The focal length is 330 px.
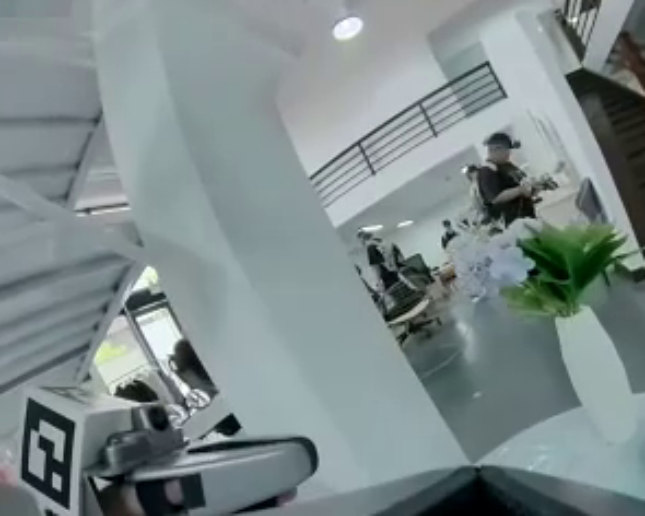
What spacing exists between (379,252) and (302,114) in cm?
395.3

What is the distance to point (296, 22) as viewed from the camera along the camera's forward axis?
5.659 meters

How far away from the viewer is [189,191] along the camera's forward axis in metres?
0.518

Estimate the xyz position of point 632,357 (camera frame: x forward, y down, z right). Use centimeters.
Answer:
(92.9, 41.3, 127.6)

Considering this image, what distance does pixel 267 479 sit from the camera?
0.178 metres

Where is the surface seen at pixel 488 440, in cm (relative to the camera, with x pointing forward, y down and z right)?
(115.7, 79.2, 65.2)

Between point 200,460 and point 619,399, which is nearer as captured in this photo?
point 200,460

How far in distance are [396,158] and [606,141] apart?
4.721m

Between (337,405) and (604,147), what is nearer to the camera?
(337,405)

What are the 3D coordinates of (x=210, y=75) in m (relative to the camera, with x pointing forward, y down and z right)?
(0.609, -0.317, -0.215)

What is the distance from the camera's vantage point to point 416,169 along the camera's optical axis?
19.392ft

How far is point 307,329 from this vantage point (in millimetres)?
510

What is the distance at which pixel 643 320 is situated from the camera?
3.572 feet

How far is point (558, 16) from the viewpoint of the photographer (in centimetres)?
430.0

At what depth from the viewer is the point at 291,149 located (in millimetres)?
700

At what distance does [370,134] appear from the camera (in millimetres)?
6241

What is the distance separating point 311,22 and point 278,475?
23.165ft

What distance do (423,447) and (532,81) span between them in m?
2.747

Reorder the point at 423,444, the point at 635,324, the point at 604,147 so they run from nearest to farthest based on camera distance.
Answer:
the point at 423,444
the point at 635,324
the point at 604,147

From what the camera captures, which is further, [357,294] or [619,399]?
[357,294]

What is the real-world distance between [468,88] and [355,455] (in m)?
6.416

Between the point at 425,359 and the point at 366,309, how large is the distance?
2288 mm

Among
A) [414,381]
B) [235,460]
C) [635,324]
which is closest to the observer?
[235,460]
